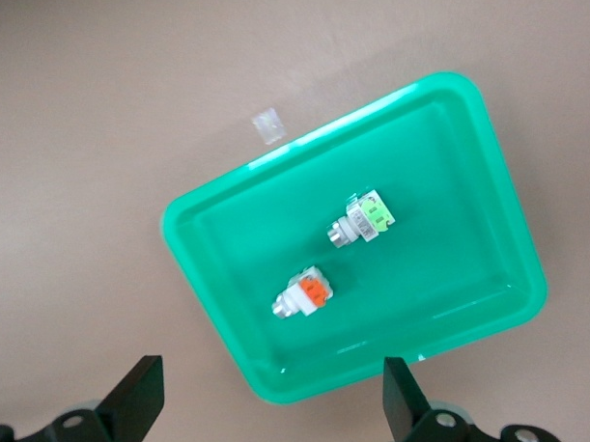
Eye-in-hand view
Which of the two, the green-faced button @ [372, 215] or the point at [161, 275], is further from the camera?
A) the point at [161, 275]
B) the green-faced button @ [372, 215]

A) the point at [161, 275]

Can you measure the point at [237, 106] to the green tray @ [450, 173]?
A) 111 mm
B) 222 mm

B) 222 mm

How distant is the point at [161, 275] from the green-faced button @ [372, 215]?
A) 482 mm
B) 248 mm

B) 248 mm

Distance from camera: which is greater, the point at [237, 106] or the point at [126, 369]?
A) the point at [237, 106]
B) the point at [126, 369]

B) the point at [126, 369]

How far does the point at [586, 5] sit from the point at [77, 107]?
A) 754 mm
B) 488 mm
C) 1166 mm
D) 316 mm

B) 488 mm

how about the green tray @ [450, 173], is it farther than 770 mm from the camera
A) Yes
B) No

B) No

